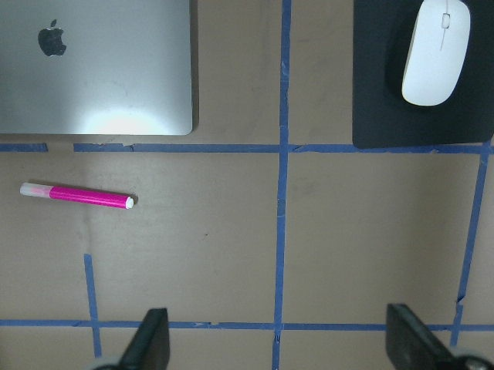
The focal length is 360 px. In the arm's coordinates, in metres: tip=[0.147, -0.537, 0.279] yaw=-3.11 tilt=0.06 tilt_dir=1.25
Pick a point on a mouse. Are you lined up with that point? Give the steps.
Mouse: at (441, 30)
Spot straight below the gripper: (263, 196)
Gap right in the picture: about 0.187 m
Gap up in the picture: about 0.177 m
Picture right, in the arm's axes = (cos(yaw), sin(yaw)) = (cos(-3.11), sin(-3.11)) = (-1.000, -0.032)
Picture up, in the arm's axes = (-sin(yaw), cos(yaw)) = (0.032, -1.000)
Move = gap right * picture right + gap up * picture up = 0.187 * (-1.000, -0.032) + 0.177 * (0.032, -1.000) = (-0.181, -0.183) m
New position = tip + move = (0.147, -0.537) + (-0.181, -0.183) = (-0.034, -0.720) m
Length of the move = sqrt((-0.181)^2 + (-0.183)^2) = 0.257 m
Lined up (within 0.02 m)? 0.257 >= 0.02, so no
